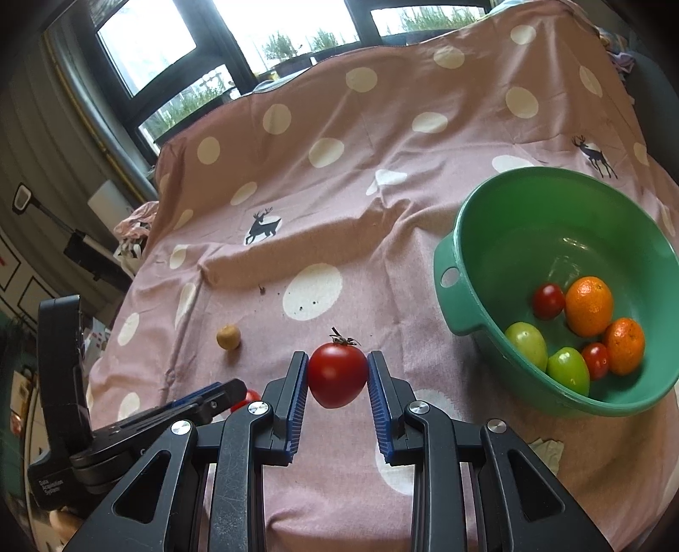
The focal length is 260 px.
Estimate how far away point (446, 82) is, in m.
0.363
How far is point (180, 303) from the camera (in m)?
0.329
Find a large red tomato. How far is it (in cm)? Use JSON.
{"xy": [337, 375], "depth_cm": 10.7}
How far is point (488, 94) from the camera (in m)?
0.332
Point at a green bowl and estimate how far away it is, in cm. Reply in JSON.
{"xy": [449, 297], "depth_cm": 13.3}
